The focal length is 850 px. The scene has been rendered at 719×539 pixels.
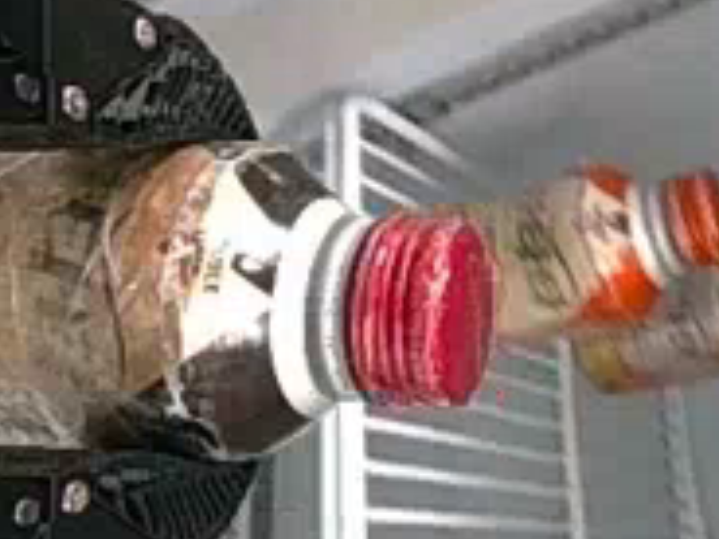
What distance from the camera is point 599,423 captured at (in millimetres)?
524

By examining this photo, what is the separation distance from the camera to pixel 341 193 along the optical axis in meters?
0.349

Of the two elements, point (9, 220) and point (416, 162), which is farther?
point (416, 162)

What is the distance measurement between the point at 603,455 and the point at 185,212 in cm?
42.7

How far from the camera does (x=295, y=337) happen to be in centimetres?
16.1

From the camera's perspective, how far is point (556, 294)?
31.6 centimetres

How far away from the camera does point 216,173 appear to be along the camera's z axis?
0.543ft

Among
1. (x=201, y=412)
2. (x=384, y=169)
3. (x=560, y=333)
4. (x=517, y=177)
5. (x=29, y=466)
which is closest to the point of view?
(x=29, y=466)

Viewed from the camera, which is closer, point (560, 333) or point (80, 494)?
point (80, 494)

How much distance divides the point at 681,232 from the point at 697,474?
32.0cm

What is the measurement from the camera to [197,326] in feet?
0.512

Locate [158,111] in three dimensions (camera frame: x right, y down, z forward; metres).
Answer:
(-0.036, -0.029, 0.167)

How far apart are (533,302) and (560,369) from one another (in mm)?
139

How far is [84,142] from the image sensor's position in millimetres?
163

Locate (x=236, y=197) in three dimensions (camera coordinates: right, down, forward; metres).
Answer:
(-0.022, -0.013, 0.164)

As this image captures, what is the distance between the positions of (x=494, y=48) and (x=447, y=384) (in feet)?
0.742

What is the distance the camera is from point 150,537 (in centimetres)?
15.3
